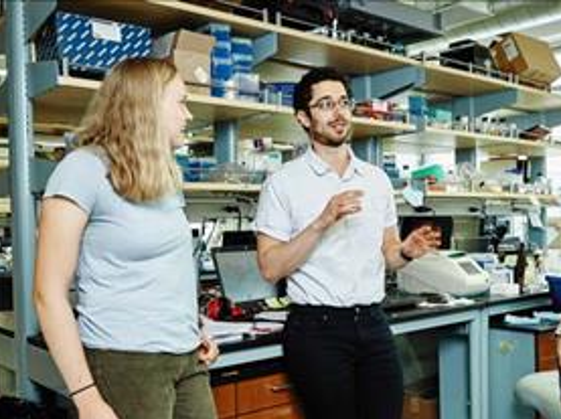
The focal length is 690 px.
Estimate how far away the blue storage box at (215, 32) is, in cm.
251.0
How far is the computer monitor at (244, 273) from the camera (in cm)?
253.7
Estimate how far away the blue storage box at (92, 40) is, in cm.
217.6
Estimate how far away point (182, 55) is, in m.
2.381
